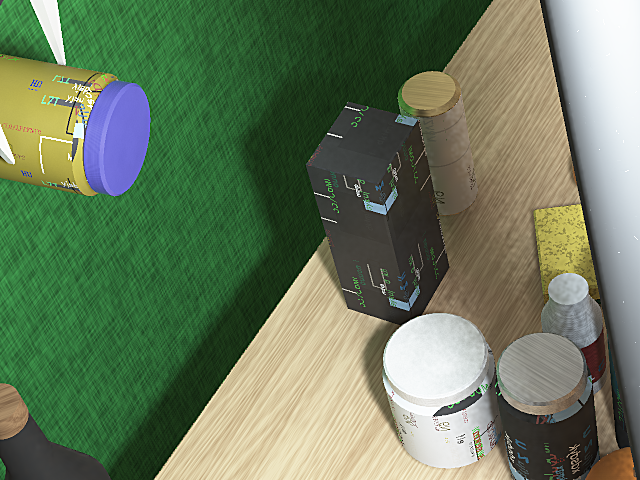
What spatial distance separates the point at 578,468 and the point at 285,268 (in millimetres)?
753

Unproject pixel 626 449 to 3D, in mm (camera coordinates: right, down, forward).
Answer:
(220, 150, 1101)

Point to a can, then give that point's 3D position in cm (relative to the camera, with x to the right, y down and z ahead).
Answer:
(443, 137), at (10.3, -8.6, 127.9)

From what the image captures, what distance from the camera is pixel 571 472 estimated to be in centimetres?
111.3

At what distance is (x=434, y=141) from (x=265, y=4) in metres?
0.40

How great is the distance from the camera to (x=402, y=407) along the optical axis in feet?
3.75

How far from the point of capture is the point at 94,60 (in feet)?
4.57

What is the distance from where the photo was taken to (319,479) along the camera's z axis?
1.21 meters

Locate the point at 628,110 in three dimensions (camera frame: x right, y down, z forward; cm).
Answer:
(10.5, -4.4, 52.2)

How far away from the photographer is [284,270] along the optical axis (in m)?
1.82

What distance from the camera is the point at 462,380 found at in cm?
112.3

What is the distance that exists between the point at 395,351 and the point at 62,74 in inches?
13.04

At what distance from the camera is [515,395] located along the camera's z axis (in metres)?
1.06

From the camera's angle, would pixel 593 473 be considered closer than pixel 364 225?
Yes

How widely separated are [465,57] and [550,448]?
515mm

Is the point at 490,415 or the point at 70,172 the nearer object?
the point at 70,172

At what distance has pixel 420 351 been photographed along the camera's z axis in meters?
1.15

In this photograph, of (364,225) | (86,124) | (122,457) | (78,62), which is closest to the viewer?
(86,124)
